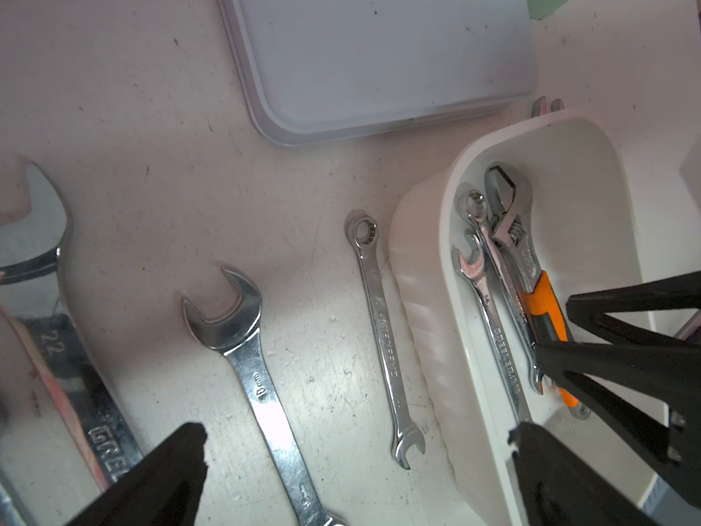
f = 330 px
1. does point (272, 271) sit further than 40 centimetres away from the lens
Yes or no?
no
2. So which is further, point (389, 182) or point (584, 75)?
point (584, 75)
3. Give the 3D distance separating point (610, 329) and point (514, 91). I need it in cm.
15.4 centimetres
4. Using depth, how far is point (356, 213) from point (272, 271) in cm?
5.8 centimetres
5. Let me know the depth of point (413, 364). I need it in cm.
21.1 centimetres
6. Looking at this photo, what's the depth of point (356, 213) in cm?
19.3 centimetres
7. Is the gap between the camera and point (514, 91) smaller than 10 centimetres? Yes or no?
no
